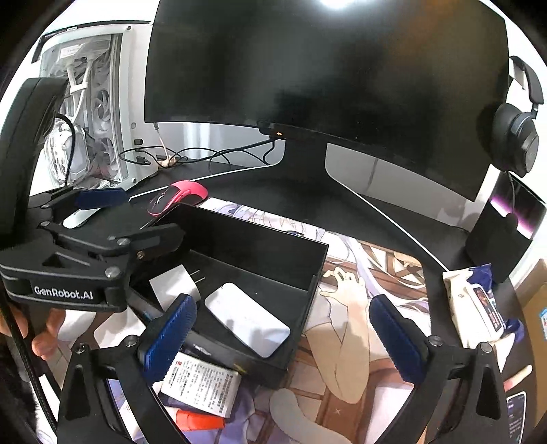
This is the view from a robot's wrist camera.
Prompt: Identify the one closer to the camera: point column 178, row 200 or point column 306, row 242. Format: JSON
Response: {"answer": "point column 306, row 242"}

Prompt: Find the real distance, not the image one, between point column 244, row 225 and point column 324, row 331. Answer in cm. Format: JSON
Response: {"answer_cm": 13.2}

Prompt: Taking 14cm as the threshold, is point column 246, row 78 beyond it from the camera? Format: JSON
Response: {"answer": true}

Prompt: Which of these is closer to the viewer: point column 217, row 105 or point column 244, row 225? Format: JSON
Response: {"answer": "point column 244, row 225"}

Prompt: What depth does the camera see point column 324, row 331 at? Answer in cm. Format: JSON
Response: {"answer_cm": 19.3}

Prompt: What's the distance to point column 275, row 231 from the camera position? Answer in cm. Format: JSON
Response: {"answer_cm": 19.4}

